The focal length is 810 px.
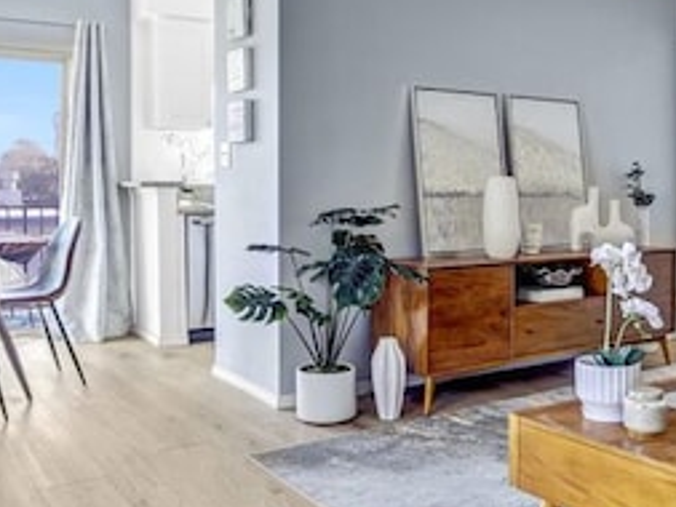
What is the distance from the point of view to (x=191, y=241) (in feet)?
18.1

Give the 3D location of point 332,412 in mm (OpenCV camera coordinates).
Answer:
(-8, 687, 3635)

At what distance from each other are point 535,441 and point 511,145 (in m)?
2.65

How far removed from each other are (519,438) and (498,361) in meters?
1.79

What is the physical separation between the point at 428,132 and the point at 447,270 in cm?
81

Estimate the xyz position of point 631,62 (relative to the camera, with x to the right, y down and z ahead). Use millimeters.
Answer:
(1926, -1250, 5058)

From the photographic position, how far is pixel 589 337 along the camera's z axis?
4.28 meters

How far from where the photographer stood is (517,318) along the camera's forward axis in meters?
4.04

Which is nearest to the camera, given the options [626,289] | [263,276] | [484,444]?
[626,289]

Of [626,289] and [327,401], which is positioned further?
[327,401]

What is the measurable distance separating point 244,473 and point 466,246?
1.83 metres

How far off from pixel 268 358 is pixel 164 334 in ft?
5.27

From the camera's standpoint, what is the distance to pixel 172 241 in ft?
17.5

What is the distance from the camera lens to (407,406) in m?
3.89

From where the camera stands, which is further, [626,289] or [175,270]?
[175,270]

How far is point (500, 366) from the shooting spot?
4009 millimetres

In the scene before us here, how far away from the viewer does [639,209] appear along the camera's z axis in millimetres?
5058

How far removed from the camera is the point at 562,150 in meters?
4.72

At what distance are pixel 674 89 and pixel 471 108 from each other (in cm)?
187

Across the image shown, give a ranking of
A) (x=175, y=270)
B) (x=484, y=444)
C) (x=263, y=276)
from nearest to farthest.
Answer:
1. (x=484, y=444)
2. (x=263, y=276)
3. (x=175, y=270)

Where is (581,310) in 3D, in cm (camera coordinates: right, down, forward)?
(130, 30, 423)

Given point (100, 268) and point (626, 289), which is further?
point (100, 268)

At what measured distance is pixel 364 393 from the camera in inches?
160
